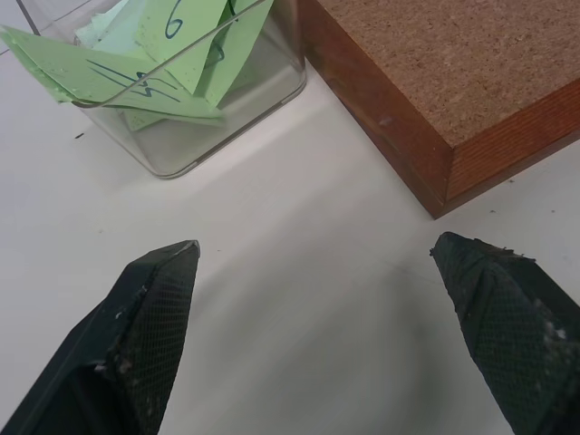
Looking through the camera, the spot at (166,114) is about 171 millimetres away.
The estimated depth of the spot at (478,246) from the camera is 85 millimetres.
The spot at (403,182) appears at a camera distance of 155 millimetres.
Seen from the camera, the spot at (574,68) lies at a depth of 119 millimetres.
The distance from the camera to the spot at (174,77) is 170 millimetres.
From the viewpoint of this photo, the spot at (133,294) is 67 millimetres away.
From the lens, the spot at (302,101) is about 186 millimetres away.
